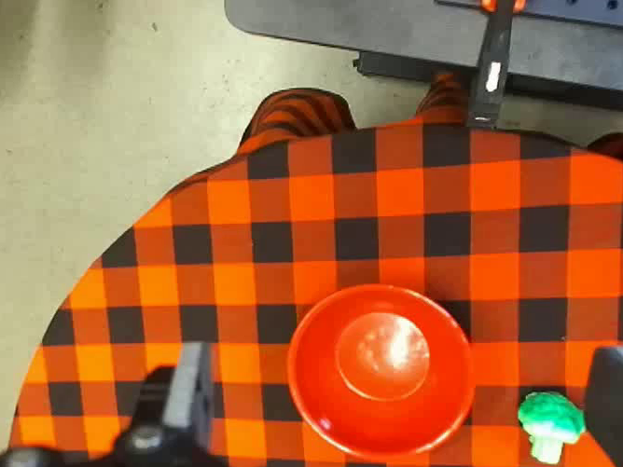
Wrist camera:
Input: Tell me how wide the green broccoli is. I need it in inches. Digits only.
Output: 2.0
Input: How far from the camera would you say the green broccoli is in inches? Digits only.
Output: 23.2
